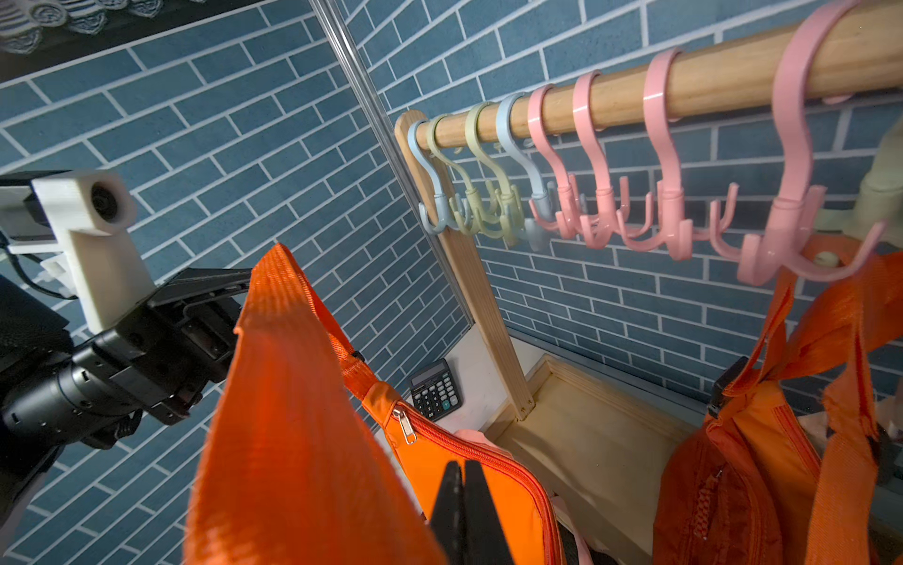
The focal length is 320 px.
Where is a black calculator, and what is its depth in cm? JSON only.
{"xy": [434, 387], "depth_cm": 82.0}
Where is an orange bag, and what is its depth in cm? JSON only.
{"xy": [754, 501], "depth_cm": 34.9}
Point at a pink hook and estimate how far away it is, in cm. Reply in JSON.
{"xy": [597, 236], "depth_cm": 25.5}
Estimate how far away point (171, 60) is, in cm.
50.9
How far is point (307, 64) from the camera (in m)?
0.626
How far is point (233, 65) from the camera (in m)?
0.556
